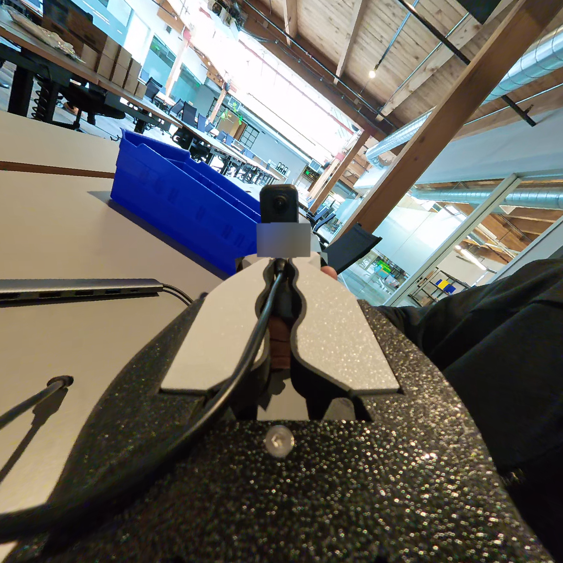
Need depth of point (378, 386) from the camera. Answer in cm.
6.6
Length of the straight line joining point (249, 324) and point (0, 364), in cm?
16.6
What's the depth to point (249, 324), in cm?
8.4
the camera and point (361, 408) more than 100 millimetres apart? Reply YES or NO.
NO.
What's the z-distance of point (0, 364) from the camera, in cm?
13.9
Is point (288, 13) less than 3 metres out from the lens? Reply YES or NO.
NO.
